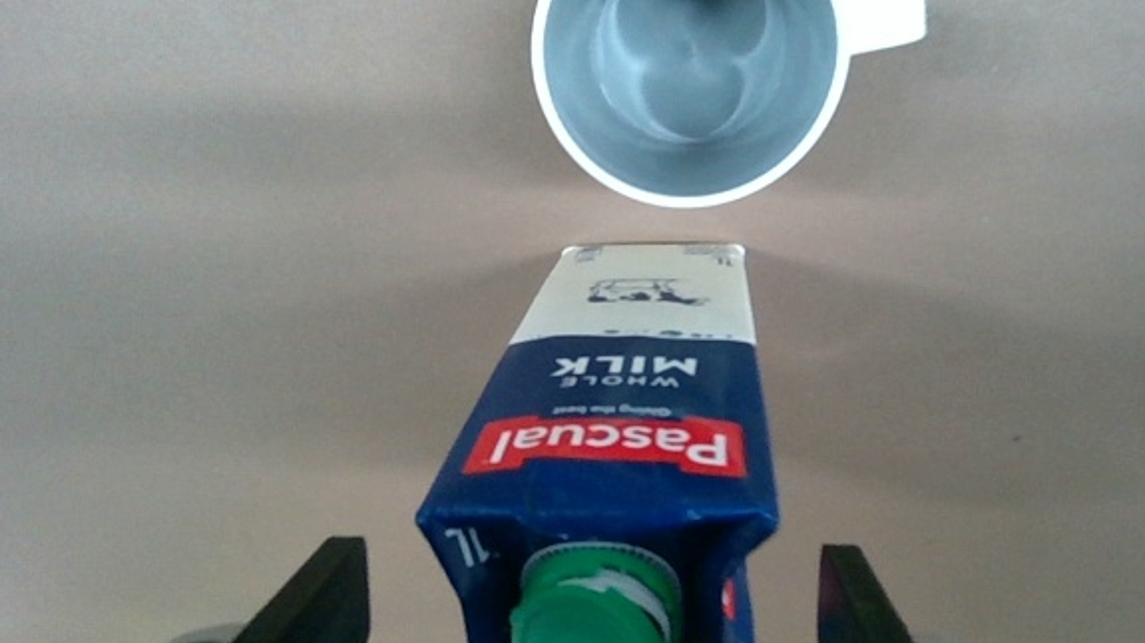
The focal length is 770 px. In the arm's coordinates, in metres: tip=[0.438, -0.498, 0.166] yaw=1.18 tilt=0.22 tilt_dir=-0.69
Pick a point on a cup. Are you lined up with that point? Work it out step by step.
Cup: at (697, 28)
Where the gripper would land: (595, 586)
Error right in the image ≈ 0.021 m
Error up in the image ≈ 0.118 m
Image right, in the arm's axes = (cos(yaw), sin(yaw)) = (cos(1.18), sin(1.18)) = (0.381, 0.925)
Image up, in the arm's axes = (-sin(yaw), cos(yaw)) = (-0.925, 0.381)
Move = error right × image right + error up × image up = 0.021 × (0.381, 0.925) + 0.118 × (-0.925, 0.381) = (-0.101, 0.064) m
New position = tip + move = (0.438, -0.498) + (-0.101, 0.064) = (0.337, -0.434) m
Distance to move = √((-0.101)² + 0.064²) = 0.120 m
Lined up (within 0.02 m)? 0.120 ≥ 0.02, so no
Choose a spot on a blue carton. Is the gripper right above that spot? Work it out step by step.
Blue carton: at (604, 480)
Where the gripper would land: (595, 586)
Error right in the image ≈ 0.004 m
Error up in the image ≈ 0.035 m
Image right, in the arm's axes = (cos(yaw), sin(yaw)) = (cos(1.18), sin(1.18)) = (0.381, 0.925)
Image up, in the arm's axes = (-sin(yaw), cos(yaw)) = (-0.925, 0.381)
Move = error right × image right + error up × image up = 0.004 × (0.381, 0.925) + 0.035 × (-0.925, 0.381) = (-0.031, 0.017) m
New position = tip + move = (0.438, -0.498) + (-0.031, 0.017) = (0.407, -0.481) m
Distance to move = √((-0.031)² + 0.017²) = 0.035 m
Lined up (within 0.02 m)? 0.035 ≥ 0.02, so no
